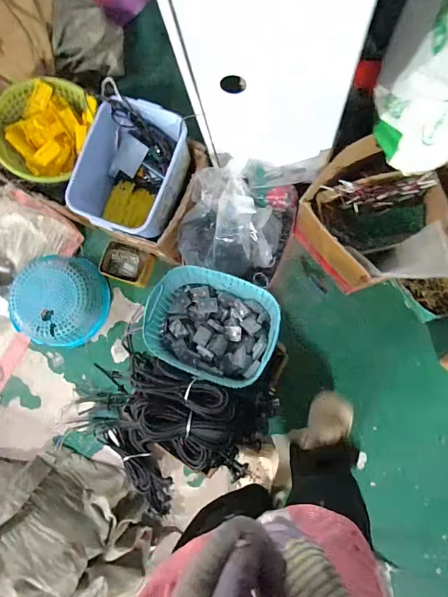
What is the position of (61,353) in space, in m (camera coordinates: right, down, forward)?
(-0.540, 0.183, 1.220)

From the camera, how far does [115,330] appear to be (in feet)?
4.059

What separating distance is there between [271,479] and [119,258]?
2.732 feet

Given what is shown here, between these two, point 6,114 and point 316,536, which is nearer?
point 316,536

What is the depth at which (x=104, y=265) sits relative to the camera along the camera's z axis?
1.215 m

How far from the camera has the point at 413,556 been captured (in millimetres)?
1036

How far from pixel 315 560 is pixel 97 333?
1017 mm

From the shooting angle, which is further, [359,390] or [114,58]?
[114,58]

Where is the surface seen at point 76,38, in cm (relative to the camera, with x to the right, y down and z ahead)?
(-48.2, -84.9, 119.5)

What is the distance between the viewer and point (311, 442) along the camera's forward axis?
0.976 m

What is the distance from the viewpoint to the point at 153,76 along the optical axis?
130.8 centimetres

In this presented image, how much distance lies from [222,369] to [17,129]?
93.0cm

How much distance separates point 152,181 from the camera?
41.34 inches

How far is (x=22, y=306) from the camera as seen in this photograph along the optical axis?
1161 millimetres

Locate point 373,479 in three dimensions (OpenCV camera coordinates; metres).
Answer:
(0.441, 0.532, 1.079)

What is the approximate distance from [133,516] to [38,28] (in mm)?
1527

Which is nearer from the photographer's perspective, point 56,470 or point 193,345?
point 193,345

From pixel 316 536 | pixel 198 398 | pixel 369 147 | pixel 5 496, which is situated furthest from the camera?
pixel 5 496

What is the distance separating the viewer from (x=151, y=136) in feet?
3.201

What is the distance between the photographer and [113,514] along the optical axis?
1.047 metres

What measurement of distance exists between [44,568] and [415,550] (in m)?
1.004

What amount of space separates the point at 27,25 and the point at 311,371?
1.388 meters

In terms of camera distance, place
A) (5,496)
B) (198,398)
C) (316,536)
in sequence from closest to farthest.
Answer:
(316,536)
(198,398)
(5,496)
